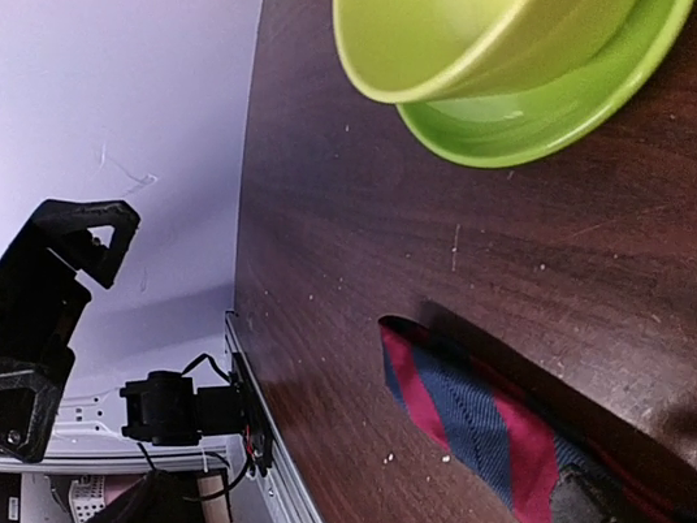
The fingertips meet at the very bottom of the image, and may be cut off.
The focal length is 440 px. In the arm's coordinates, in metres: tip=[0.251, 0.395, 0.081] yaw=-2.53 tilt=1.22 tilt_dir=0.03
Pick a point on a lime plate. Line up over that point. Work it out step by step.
Lime plate: at (511, 129)
Spot straight below the gripper: (532, 458)
Offset right in the picture ≈ 0.001 m
Offset up in the picture ≈ 0.097 m
Picture right, in the arm's axes = (cos(yaw), sin(yaw)) = (cos(-2.53), sin(-2.53)) = (-0.819, -0.574)
Picture up, in the arm's axes = (-sin(yaw), cos(yaw)) = (0.574, -0.819)
Move = offset right × picture right + offset up × picture up = 0.001 × (-0.819, -0.574) + 0.097 × (0.574, -0.819) = (0.055, -0.080) m
Target = tip + move = (0.251, 0.395) + (0.055, -0.080) = (0.306, 0.315) m
Distance to move = √(0.055² + (-0.080)²) = 0.097 m
Lined up before moving (within 0.02 m)? 0.097 ≥ 0.02, so no
